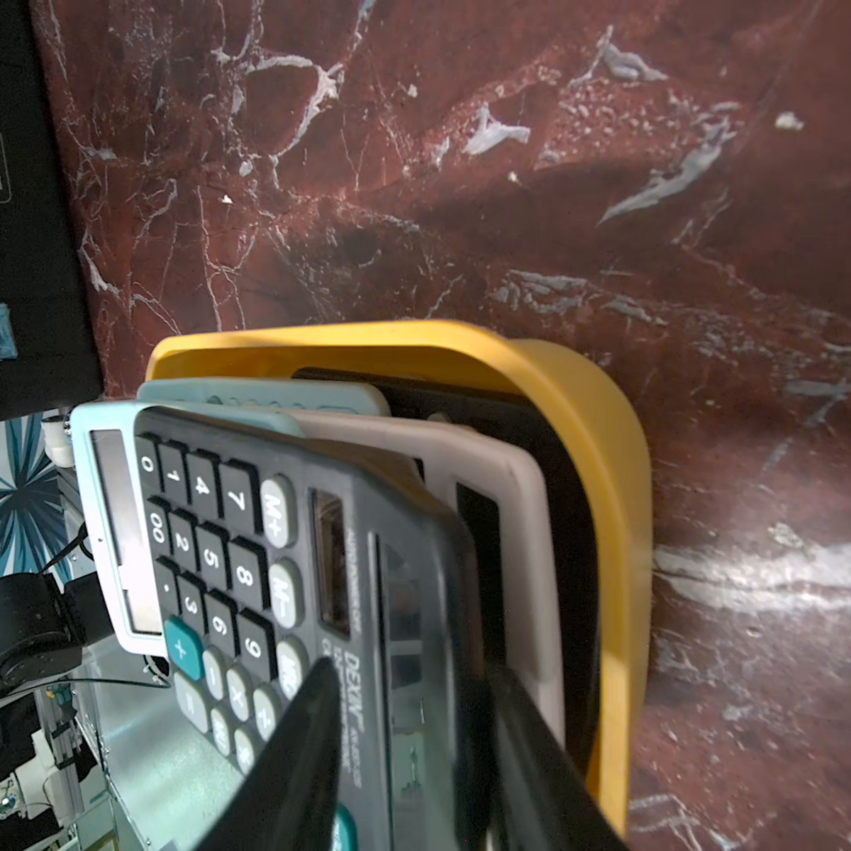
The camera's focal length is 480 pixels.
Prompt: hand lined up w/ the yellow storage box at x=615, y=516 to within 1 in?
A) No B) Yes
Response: A

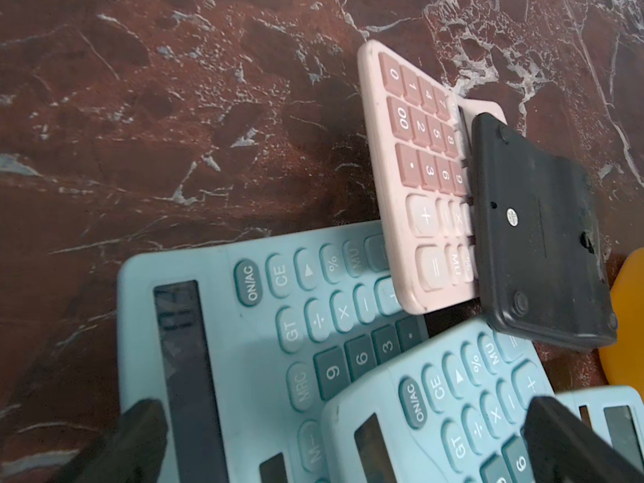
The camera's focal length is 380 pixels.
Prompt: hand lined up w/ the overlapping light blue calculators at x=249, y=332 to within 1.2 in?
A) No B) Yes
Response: A

